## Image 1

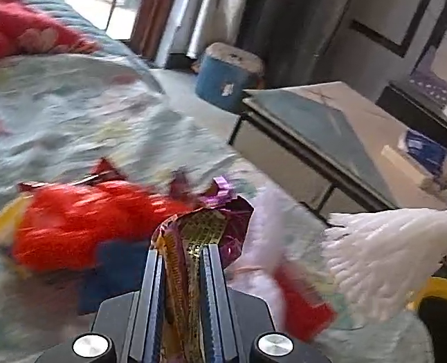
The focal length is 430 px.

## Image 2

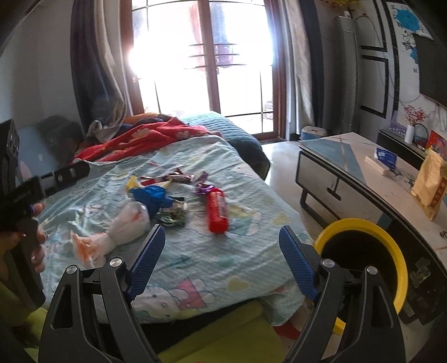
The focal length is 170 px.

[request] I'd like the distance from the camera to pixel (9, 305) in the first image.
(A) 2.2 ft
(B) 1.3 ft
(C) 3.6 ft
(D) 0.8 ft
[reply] (D) 0.8 ft
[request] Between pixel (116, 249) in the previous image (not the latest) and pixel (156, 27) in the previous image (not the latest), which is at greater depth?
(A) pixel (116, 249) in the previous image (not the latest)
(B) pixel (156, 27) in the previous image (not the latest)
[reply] (B) pixel (156, 27) in the previous image (not the latest)
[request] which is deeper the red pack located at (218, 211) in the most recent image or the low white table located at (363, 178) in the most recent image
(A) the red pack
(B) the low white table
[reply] (B) the low white table
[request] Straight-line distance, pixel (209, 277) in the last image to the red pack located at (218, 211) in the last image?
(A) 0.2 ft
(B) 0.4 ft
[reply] (B) 0.4 ft
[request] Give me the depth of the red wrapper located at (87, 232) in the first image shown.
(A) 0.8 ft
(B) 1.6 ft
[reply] (A) 0.8 ft
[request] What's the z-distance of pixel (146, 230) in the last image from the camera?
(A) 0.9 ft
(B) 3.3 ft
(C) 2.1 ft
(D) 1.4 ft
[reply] (A) 0.9 ft
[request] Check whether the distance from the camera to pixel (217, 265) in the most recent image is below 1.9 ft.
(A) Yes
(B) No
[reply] (A) Yes
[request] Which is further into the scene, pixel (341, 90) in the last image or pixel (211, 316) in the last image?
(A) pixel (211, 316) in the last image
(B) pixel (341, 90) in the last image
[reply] (B) pixel (341, 90) in the last image
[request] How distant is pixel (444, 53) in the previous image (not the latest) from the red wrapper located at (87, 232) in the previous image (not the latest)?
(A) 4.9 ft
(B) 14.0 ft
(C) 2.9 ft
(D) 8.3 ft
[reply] (D) 8.3 ft
